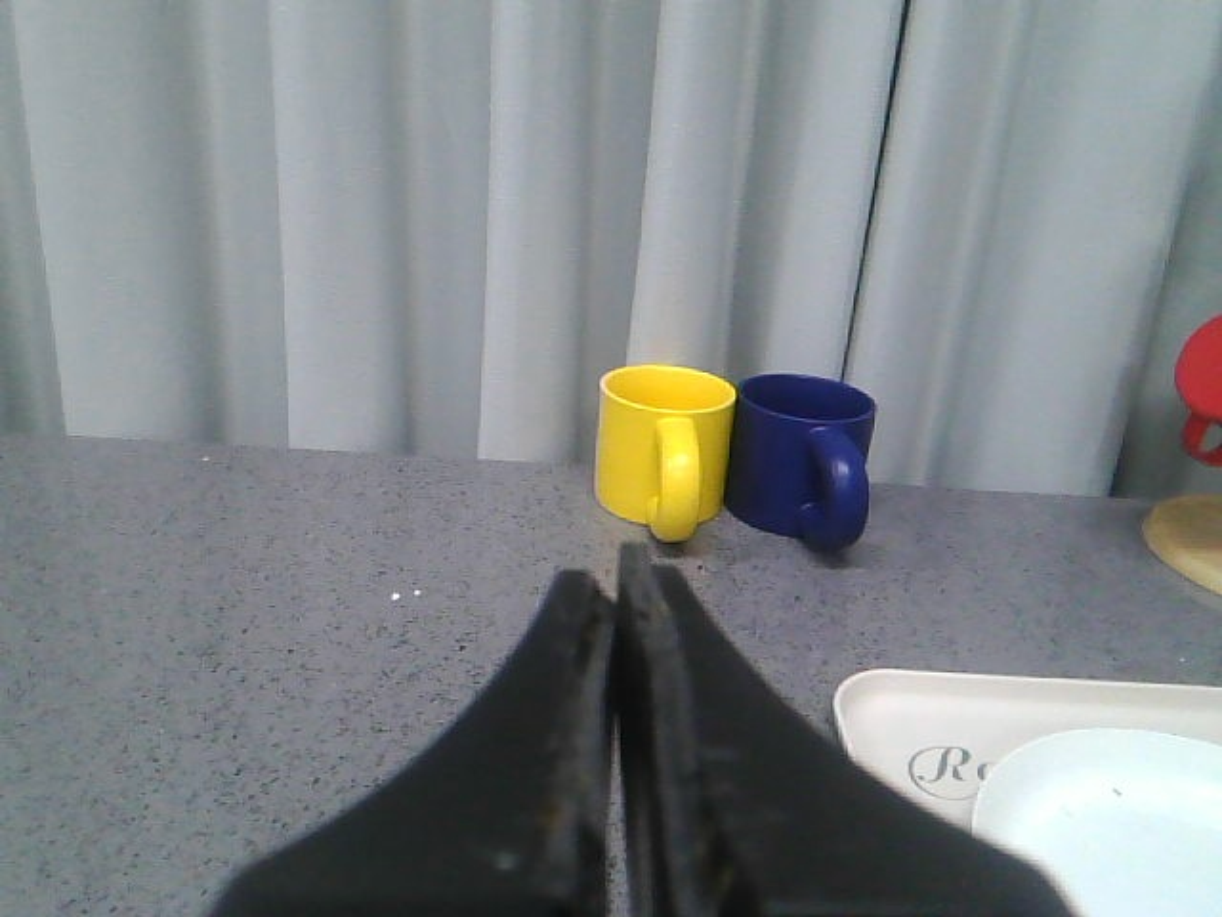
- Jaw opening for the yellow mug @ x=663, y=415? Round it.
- Roughly 0.08 m
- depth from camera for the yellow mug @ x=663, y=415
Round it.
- Roughly 0.57 m
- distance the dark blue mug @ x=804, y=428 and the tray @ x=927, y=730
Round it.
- Roughly 0.20 m
